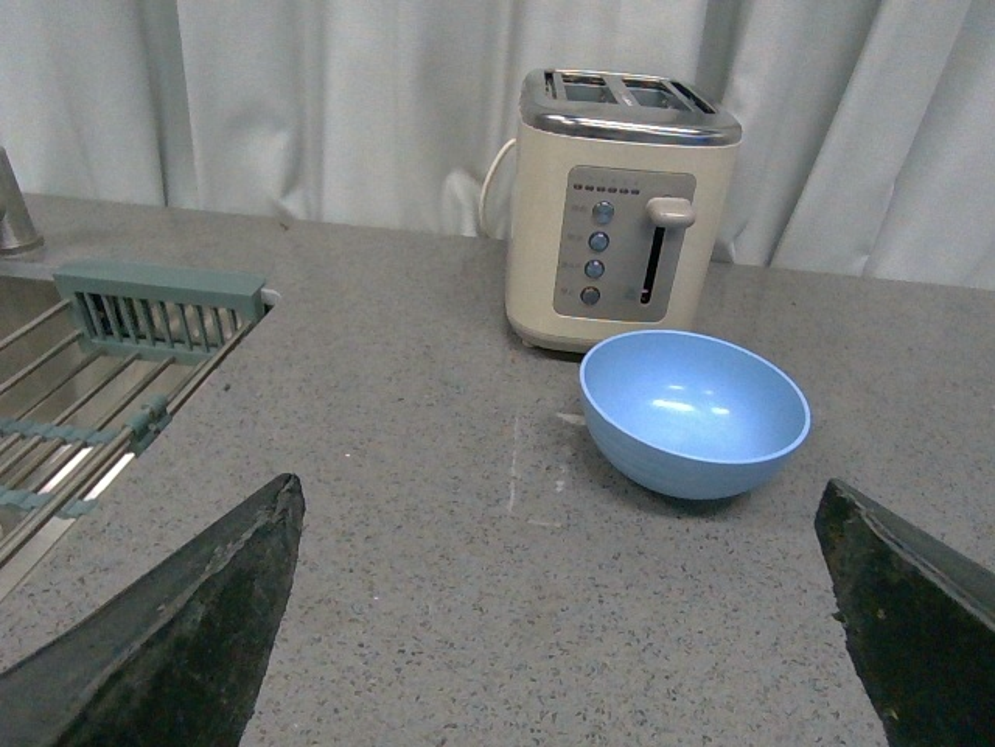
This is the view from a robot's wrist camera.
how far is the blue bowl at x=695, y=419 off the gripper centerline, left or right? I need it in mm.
From here, 127 millimetres right.
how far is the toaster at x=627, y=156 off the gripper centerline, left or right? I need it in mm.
From here, 75 millimetres right.
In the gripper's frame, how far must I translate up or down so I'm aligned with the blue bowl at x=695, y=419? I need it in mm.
Go 169 millimetres down.
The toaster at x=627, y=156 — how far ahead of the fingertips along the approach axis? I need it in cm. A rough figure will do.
The toaster at x=627, y=156 is 34 centimetres ahead.
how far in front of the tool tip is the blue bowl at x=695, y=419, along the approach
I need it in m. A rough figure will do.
About 0.28 metres, forward only.
